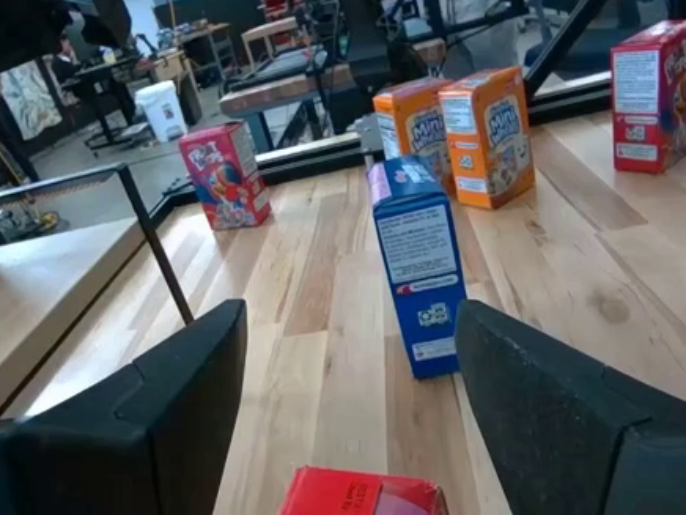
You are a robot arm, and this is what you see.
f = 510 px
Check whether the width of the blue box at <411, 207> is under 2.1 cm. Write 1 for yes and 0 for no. 0
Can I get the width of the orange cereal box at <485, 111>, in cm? Close to 8.1 cm.
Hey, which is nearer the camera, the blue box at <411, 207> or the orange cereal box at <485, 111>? The blue box is closer to the camera.
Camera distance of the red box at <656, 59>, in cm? 43.4 cm, roughly.
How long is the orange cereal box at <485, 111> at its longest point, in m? I'd say 0.127 m.
